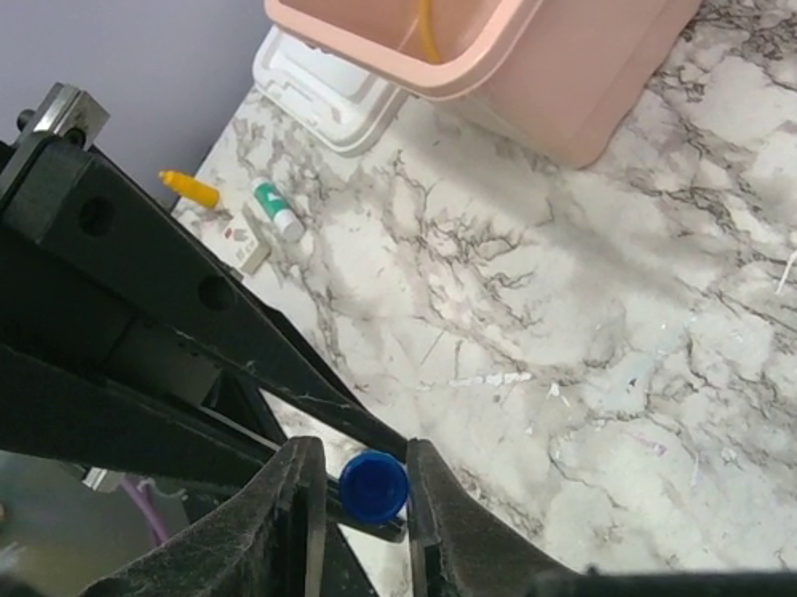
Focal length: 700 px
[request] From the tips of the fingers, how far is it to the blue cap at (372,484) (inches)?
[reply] 0.8 inches
